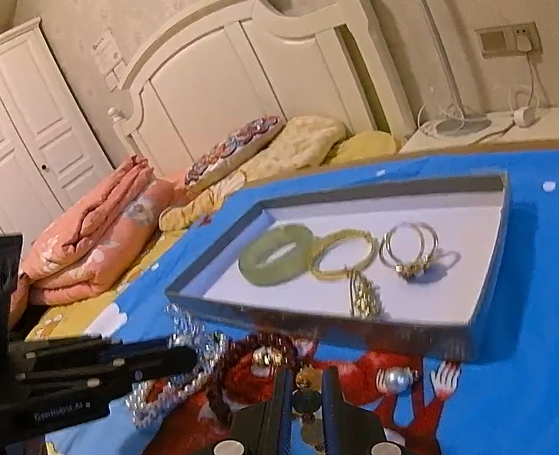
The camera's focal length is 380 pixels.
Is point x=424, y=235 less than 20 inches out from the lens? yes
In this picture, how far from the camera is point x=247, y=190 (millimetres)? 620 millimetres
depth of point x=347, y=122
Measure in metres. 1.201 metres
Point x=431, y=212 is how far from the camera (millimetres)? 320 millimetres
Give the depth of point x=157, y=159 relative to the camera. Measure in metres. 1.943 metres
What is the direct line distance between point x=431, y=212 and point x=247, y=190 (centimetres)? 35.8 centimetres
